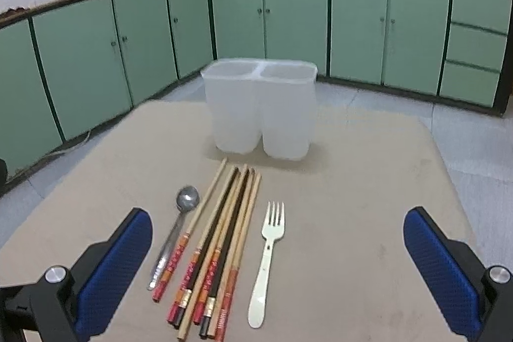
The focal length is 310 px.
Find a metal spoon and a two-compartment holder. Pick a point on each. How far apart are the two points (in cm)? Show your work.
Metal spoon: at (177, 229), depth ≈ 31.4 cm
Two-compartment holder: at (260, 107), depth ≈ 40.0 cm
Gap across the image ≈ 16.6 cm
Depth gap = 40.0 - 31.4 = 8.6 cm
Total distance = sqrt(gap across the image^2 + depth gap^2) = sqrt(16.6^2 + 8.6^2) = 18.7 cm
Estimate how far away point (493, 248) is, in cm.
77.7
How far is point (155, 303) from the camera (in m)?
0.23
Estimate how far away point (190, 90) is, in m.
2.00
